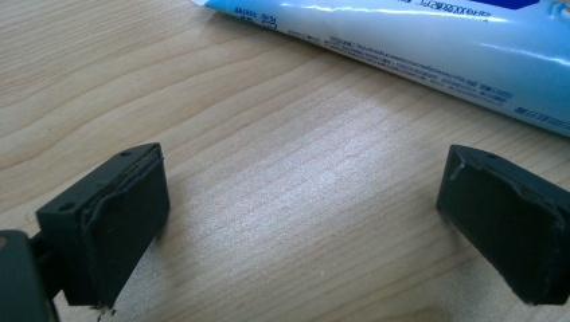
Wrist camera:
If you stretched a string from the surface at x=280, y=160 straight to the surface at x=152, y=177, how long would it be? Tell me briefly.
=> 0.044 m or so.
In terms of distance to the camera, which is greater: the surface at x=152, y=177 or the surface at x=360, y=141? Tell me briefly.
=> The surface at x=360, y=141, it's more distant.
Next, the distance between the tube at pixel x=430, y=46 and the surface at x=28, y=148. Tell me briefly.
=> It comes to 0.149 m.
